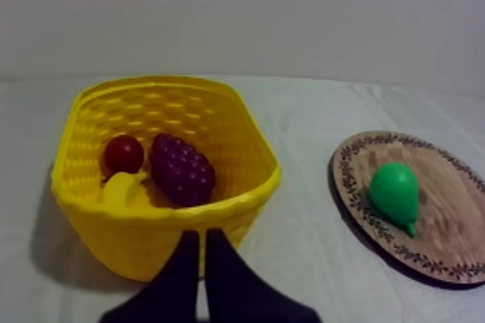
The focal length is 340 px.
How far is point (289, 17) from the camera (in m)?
0.644
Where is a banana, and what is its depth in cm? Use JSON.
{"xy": [124, 189], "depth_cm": 37.0}
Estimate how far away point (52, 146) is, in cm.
47.8
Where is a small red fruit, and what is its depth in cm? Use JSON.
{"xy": [124, 154], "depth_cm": 39.6}
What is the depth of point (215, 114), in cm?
40.6
